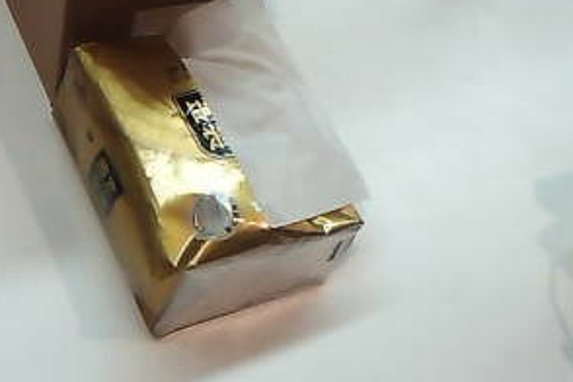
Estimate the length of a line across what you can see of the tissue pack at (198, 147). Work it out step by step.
True span ~ 14.1 cm
Edge pixels: (150, 38), (266, 300)
Span in the image = sqrt((266 - 150)**2 + (300 - 38)**2) = 287 px
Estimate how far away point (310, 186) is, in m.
0.416
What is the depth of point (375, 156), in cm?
52.0
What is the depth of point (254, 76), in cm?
44.2
